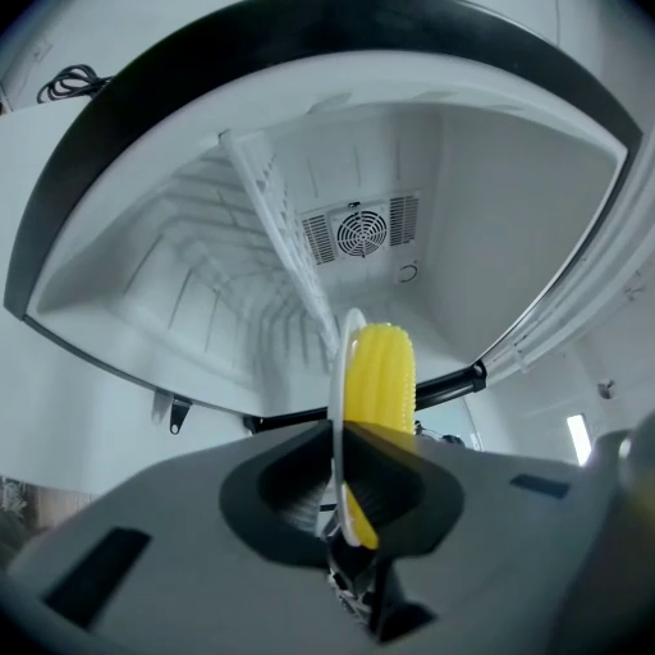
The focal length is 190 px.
**Question:** Let's figure out how wide the round fan grille at column 361, row 233 is.
**Answer:** 7.8 cm

